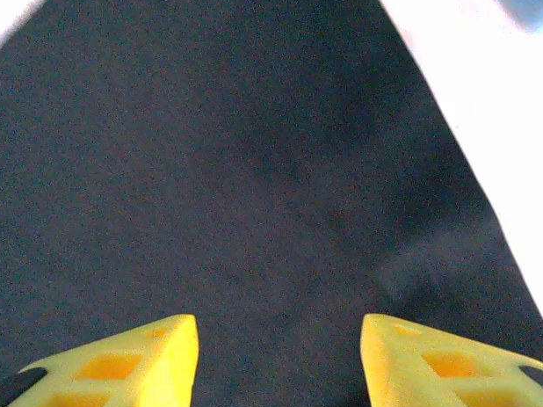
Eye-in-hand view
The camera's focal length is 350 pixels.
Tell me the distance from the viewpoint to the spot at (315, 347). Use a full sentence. The distance from the camera to the spot at (315, 347) is 143 millimetres.
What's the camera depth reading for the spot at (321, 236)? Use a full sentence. The camera sees the spot at (321, 236) at a depth of 137 millimetres.
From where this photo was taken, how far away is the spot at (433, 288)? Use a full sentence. The range from the camera to the spot at (433, 288) is 123 millimetres.
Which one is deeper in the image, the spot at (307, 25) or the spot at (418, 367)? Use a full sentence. Comparing how far the spot at (418, 367) and the spot at (307, 25) are from the camera, the farther is the spot at (307, 25).
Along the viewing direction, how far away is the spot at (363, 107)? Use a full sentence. Looking through the camera, the spot at (363, 107) is about 125 millimetres away.
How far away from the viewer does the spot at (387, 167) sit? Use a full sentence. In this image, the depth of the spot at (387, 167) is roughly 124 millimetres.
